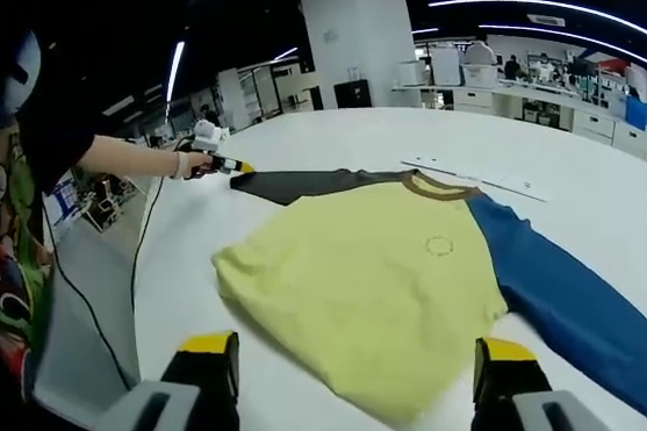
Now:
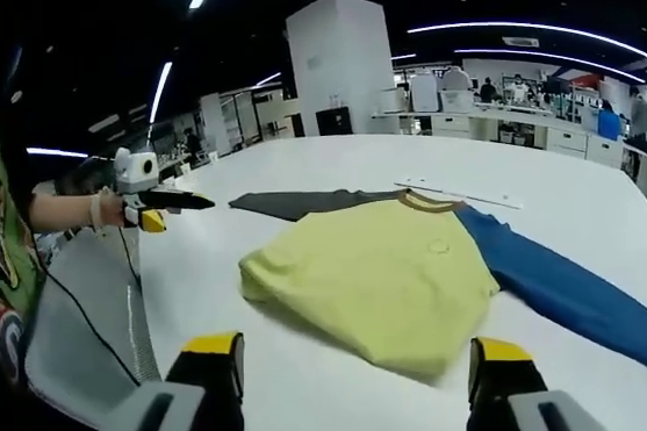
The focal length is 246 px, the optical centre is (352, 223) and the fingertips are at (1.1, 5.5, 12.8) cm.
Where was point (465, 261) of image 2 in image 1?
[470, 269]
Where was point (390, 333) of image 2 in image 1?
[363, 359]
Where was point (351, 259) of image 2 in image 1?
[332, 258]
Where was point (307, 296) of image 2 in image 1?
[271, 305]
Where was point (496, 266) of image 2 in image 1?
[507, 279]
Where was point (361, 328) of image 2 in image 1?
[329, 350]
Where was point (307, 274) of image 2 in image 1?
[279, 276]
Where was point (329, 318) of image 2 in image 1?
[292, 335]
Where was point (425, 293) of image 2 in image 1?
[415, 309]
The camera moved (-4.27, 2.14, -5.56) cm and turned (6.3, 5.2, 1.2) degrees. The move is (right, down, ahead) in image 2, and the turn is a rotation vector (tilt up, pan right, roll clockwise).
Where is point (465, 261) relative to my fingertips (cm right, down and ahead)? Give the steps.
Match in image 1: (470, 269)
Lens distortion: small
With the camera's turn undone = (470, 269) rotated by (-6.3, -5.2, -1.2) degrees = (447, 293)
Parallax in y = 293 − 261 = 32 px
Pixels from centre = 293 − 223 = 70 px
Depth = (focal length × move down − pixels from centre × move ahead) ÷ parallax = (246 × 2.14 − 70 × (-5.56)) ÷ 32 = (526.44 − (-389.2)) ÷ 32 = 915.64 ÷ 32 = 28.6 cm
Right of the camera ≈ 14.2 cm
Down from the camera ≈ 4.9 cm
Offset = (right, down, depth) − fingertips = (14.2, 4.9, 28.6) − (1.1, 5.5, 12.8) = (13.1, -0.6, 15.8) cm
Between the fingers? no
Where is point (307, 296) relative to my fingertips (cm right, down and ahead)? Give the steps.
Match in image 1: (271, 305)
Lens distortion: small
With the camera's turn undone = (271, 305) rotated by (-6.3, -5.2, -1.2) degrees = (243, 342)
Parallax in x = 243 − 307 = -64 px
Pixels from centre = 243 − 352 = -109 px
Depth = (focal length × move right − pixels from centre × move ahead) ÷ parallax = (246 × (-4.27) − (-109) × (-5.56)) ÷ (-64) = (-1050.42 − 606.04) ÷ (-64) = -1656.46 ÷ (-64) = 25.9 cm
Right of the camera ≈ -5.0 cm
Down from the camera ≈ 8.1 cm
Offset = (right, down, depth) − fingertips = (-5.0, 8.1, 25.9) − (1.1, 5.5, 12.8) = (-6.1, 2.6, 13.1) cm
Between the fingers? no
